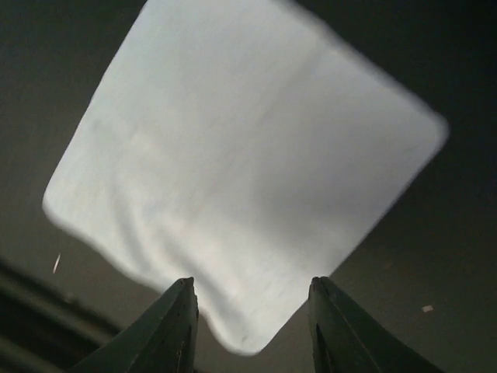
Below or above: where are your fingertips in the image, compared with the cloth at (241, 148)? below
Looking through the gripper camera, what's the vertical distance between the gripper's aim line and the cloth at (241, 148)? up 29mm
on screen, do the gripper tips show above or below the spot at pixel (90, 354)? above
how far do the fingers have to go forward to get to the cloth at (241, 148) 56mm
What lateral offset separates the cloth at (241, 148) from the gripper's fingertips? left 6mm
